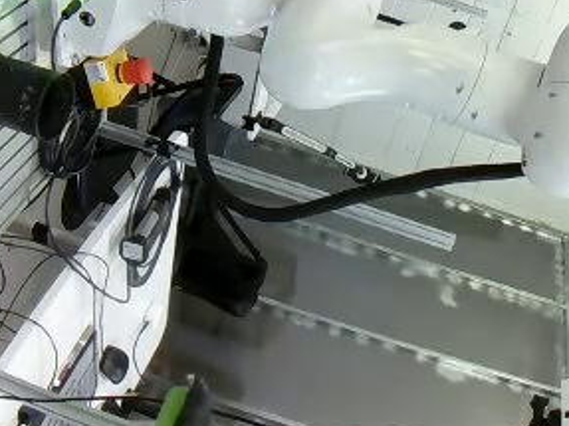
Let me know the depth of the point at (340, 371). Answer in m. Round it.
3.19 m or so.

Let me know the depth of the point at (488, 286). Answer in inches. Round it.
Approximately 148 in.

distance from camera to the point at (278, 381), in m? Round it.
3.10 m from the camera.

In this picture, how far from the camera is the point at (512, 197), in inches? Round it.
Maybe 161 in.

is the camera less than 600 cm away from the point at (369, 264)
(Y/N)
Y

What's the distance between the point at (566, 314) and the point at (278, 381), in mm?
They're about 1693 mm apart.

